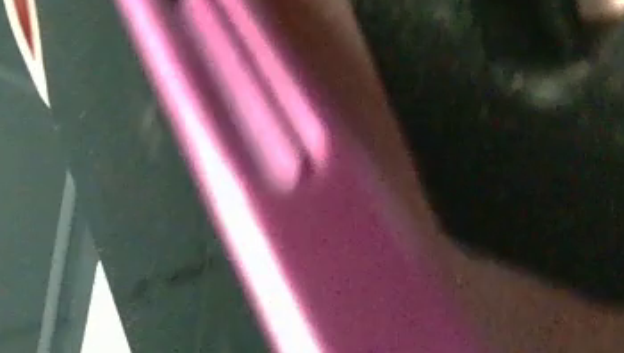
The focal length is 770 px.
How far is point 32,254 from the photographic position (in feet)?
9.194

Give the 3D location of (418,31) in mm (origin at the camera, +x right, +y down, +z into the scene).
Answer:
(7, -9, 52)

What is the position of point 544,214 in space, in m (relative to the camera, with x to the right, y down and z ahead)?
(0.014, 0.002, 0.049)

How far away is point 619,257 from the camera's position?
48mm

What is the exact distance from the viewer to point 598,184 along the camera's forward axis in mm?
46

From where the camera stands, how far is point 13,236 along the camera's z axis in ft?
8.955

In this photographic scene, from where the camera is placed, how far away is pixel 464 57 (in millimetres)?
50

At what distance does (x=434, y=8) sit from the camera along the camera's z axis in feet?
0.166

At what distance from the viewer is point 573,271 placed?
0.164 feet

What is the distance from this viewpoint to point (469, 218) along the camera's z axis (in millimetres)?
55

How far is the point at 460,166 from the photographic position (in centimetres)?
5.3
